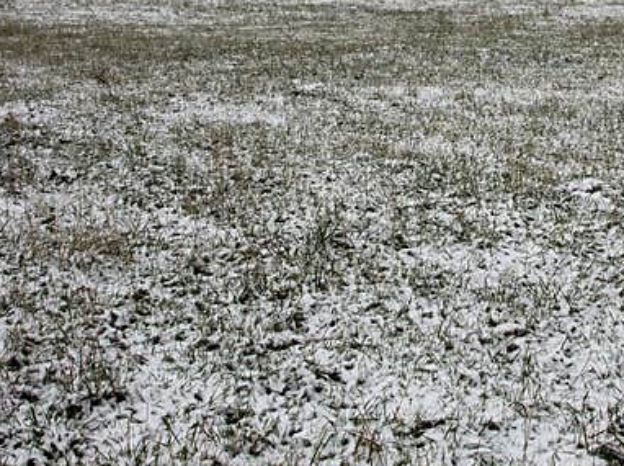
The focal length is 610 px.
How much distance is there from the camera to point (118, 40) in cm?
2052

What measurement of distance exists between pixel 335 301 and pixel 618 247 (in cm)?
308

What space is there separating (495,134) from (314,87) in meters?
5.42

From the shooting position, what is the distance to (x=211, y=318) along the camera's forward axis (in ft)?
19.6

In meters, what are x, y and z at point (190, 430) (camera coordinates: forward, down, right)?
(4.71, 1.28, -0.74)

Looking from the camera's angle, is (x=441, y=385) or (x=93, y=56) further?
(x=93, y=56)

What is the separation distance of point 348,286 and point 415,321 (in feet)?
2.87

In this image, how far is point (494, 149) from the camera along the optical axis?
946 cm

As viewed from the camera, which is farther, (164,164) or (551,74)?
(551,74)

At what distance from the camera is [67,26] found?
2312cm

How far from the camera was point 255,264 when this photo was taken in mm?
6750

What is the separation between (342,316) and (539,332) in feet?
5.77

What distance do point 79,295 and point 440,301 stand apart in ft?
11.0

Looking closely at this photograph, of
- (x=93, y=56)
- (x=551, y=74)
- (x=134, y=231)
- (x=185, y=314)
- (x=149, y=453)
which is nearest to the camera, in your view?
(x=149, y=453)

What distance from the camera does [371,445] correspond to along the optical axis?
435 cm

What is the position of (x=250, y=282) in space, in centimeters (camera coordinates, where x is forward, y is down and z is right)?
(644, 43, -53)

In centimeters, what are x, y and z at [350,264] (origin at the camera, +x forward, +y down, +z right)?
(660, 30, 44)

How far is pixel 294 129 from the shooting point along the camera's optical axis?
11.2 meters

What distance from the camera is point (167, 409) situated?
4.94 metres

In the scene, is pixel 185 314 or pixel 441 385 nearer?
pixel 441 385

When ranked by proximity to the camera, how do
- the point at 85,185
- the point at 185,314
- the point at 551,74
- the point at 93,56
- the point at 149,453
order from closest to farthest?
1. the point at 149,453
2. the point at 185,314
3. the point at 85,185
4. the point at 551,74
5. the point at 93,56

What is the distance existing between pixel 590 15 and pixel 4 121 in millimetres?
21666

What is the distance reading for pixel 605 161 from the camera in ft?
27.9
